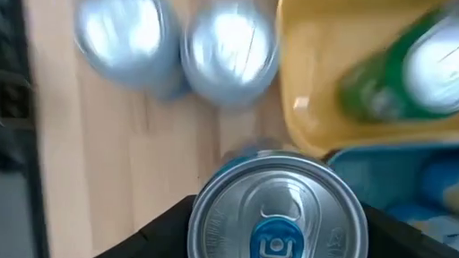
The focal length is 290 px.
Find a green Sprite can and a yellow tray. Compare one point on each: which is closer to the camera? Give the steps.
Green Sprite can: pixel (420, 81), depth ≈ 16.9 cm
Yellow tray: pixel (338, 26), depth ≈ 28.1 cm
Comparison: 16.9 < 28.1
Closer: green Sprite can
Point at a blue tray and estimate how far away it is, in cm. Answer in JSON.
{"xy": [378, 169], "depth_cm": 29.3}
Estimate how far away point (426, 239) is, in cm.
7.2
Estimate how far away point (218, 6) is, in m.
0.17
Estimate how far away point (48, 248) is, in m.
0.30
